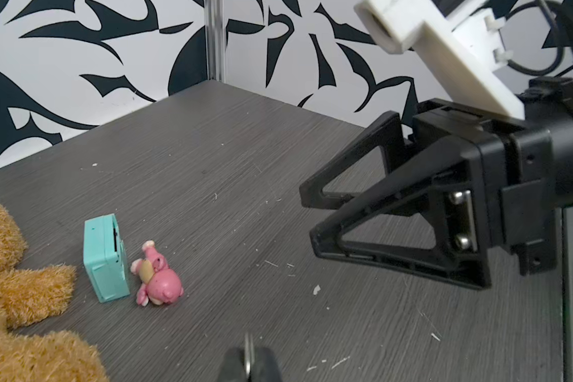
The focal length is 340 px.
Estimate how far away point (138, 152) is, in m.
0.582
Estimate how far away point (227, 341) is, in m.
0.315
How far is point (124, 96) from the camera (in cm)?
72.2
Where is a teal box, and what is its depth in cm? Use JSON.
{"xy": [103, 254], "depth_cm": 31.9}
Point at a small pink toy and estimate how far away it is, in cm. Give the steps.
Pixel: (160, 289)
Opposite edges: (148, 240), (161, 304)
Size in the image = sqrt((161 - 148)**2 + (304 - 240)**2) = 65 px
Physical size ~ 6.6 cm
Distance = focal length * physical size / size in the image = 340 * 6.6 / 65 = 34.5 cm
